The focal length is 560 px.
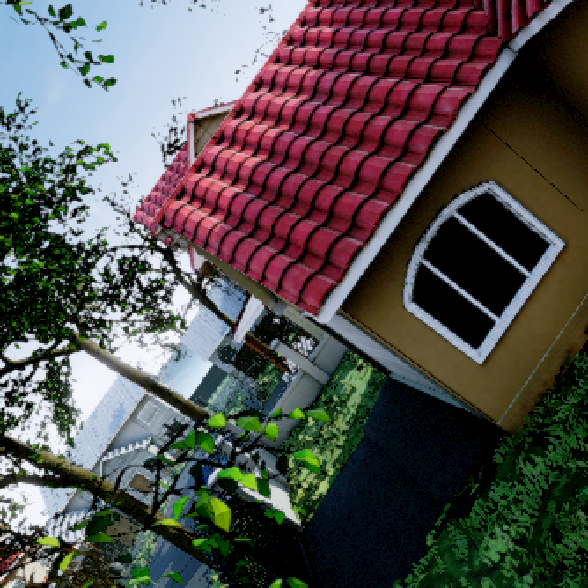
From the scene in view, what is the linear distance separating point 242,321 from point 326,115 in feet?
50.4

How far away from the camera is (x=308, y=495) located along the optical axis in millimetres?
13573

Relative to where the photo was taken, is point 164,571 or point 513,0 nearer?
point 513,0

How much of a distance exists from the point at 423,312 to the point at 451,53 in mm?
3251

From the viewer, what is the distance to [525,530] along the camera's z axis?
5950mm

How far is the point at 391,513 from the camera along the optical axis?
920 centimetres

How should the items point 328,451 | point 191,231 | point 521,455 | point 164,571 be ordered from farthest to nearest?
point 164,571, point 328,451, point 191,231, point 521,455

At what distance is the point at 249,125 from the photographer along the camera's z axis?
369 inches

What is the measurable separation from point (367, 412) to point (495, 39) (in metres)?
9.03

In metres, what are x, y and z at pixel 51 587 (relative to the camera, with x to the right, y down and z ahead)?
(-15.49, 18.98, 35.48)

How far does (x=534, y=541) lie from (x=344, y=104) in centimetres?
622

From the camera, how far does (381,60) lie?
8.07 m

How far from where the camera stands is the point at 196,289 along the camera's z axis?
118 feet

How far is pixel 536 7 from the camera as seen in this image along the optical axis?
6.08 metres

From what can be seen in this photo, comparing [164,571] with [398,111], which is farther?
[164,571]

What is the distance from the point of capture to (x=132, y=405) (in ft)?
181

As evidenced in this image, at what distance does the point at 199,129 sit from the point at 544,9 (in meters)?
18.2

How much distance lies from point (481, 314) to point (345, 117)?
321cm

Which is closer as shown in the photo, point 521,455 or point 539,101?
point 521,455

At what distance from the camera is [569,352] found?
7425 millimetres

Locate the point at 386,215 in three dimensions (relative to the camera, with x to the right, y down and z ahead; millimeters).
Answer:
(1109, -881, 6711)

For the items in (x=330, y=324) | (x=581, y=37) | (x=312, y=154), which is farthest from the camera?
(x=330, y=324)

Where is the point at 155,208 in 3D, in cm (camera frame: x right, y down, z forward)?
(-534, -319, 2341)
